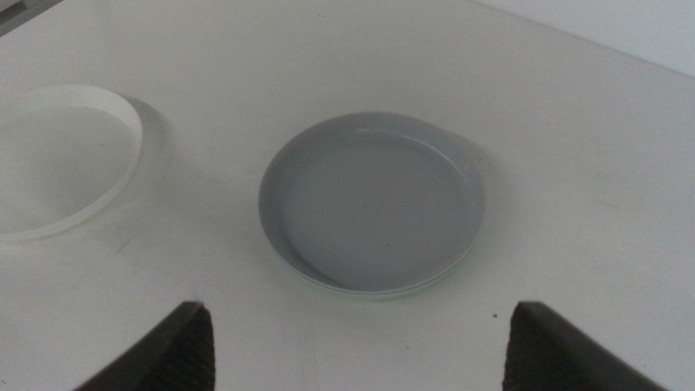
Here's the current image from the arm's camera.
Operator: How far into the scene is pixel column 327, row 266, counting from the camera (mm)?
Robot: 478
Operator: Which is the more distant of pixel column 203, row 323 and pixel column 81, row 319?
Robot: pixel column 81, row 319
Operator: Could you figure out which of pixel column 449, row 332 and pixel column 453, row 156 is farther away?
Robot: pixel column 453, row 156
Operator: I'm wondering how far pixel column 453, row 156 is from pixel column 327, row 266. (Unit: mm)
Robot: 150
